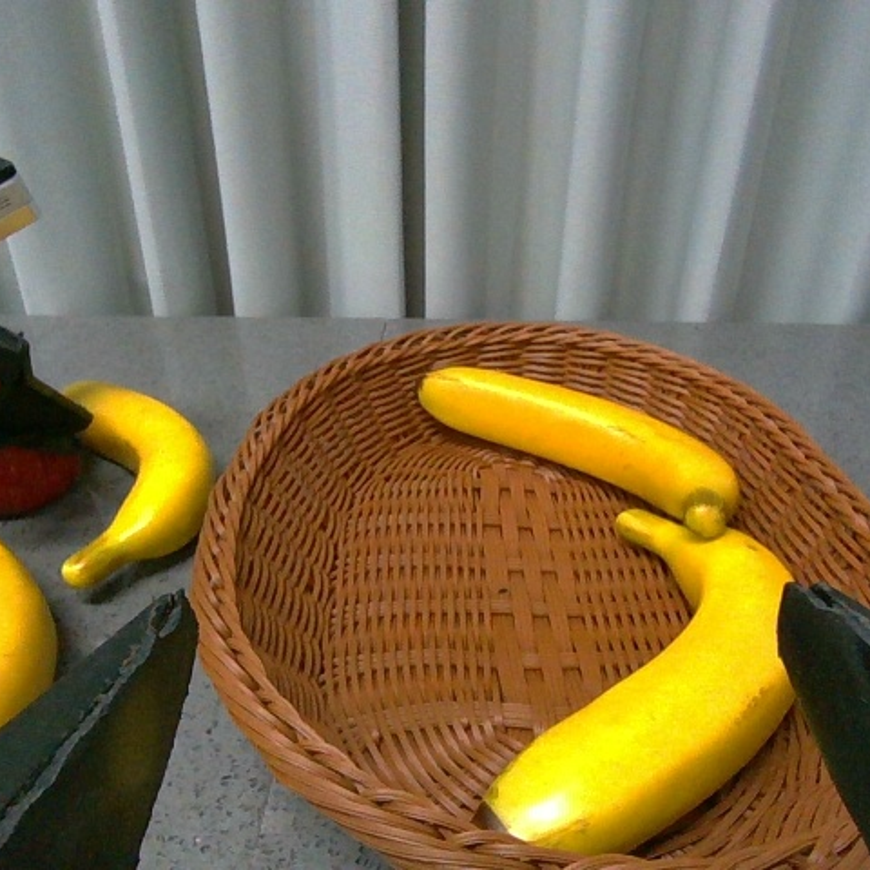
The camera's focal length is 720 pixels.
Looking at this photo, what's the depth of the wicker basket at 415,589? Answer: around 32.1 centimeters
What's the minimum gripper opening that fits around the long banana at 613,443? Answer: around 3.9 centimeters
